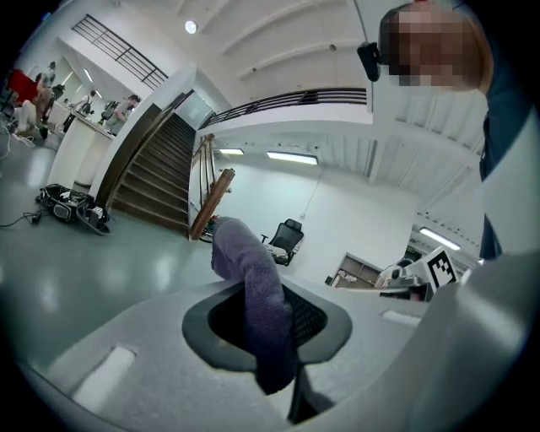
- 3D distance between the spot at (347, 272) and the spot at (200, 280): 201 centimeters
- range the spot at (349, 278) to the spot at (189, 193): 325 centimeters
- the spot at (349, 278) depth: 161 centimeters
